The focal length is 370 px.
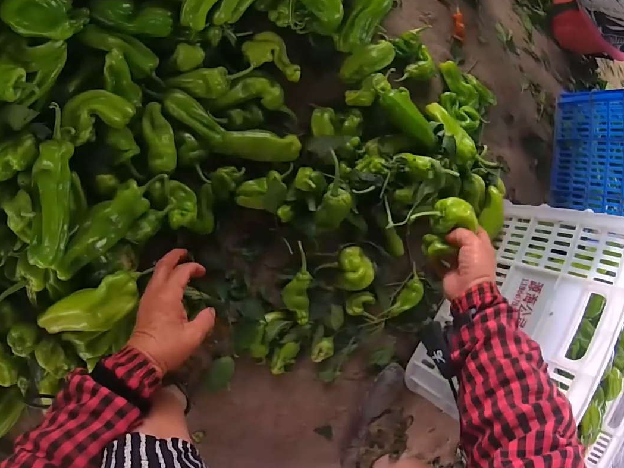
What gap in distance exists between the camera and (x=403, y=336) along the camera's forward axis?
0.589 m

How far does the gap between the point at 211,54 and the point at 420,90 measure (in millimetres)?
347

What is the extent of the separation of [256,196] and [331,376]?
0.311 m

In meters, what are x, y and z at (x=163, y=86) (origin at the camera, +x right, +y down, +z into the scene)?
(-0.182, -0.188, 0.402)

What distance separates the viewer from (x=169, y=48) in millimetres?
401

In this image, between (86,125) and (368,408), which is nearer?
(86,125)

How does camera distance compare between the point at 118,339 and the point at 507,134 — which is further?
the point at 507,134

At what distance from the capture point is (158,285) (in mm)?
348

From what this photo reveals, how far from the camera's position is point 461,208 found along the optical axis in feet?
1.400

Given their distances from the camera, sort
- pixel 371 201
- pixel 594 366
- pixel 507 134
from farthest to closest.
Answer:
pixel 507 134
pixel 371 201
pixel 594 366

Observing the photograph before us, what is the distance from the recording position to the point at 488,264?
0.397 meters

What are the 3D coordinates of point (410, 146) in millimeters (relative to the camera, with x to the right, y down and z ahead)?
(146, -135, 528)

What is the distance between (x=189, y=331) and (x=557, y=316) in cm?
47.7

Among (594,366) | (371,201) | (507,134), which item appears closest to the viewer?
(594,366)

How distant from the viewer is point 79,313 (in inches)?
13.04

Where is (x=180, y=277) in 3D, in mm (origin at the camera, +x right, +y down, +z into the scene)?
(-136, 42, 360)

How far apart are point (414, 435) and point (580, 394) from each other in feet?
1.420

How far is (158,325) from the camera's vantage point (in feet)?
1.053

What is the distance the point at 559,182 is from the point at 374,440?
69.1cm

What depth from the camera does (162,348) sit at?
12.22 inches

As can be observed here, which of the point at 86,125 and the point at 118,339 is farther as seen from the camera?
the point at 118,339

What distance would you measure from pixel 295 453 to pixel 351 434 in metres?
0.111

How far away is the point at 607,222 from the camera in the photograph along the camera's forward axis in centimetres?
42.0
